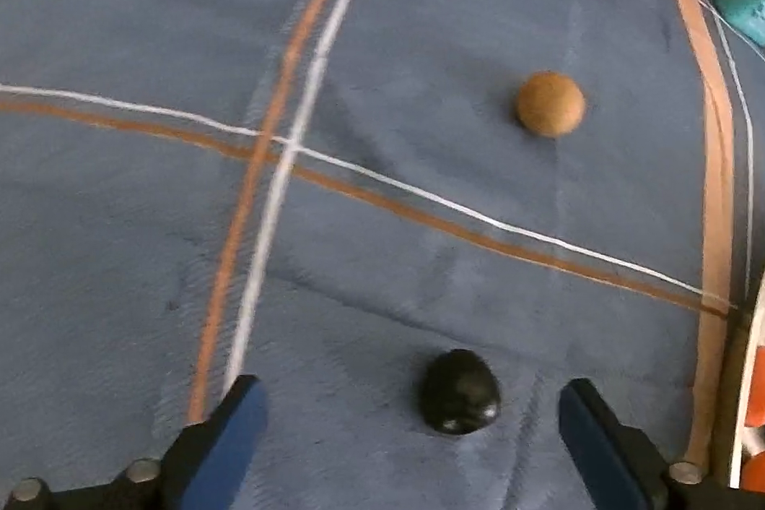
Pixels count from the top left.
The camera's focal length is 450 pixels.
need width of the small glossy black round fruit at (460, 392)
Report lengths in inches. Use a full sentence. The small glossy black round fruit at (460, 392) has a width of 1.0 inches.
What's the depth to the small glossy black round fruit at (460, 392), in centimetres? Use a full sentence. The range from the camera to the small glossy black round fruit at (460, 392) is 12.9 centimetres.
